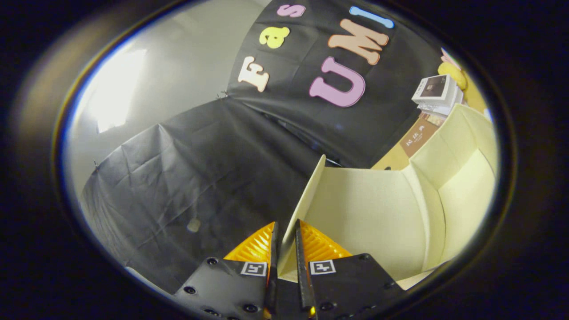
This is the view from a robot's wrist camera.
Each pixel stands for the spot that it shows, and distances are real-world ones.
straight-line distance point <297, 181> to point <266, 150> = 271 millimetres
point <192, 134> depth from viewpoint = 788 millimetres
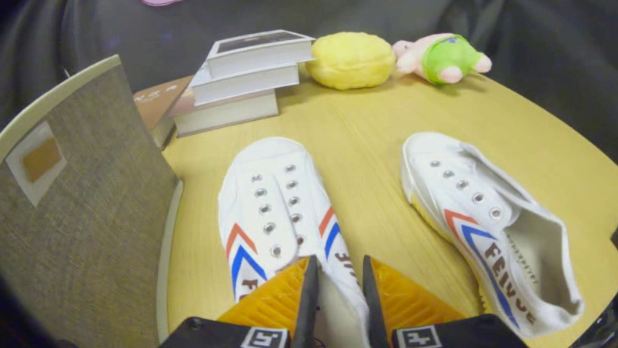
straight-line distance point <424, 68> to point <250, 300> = 486 millimetres
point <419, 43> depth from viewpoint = 409 millimetres
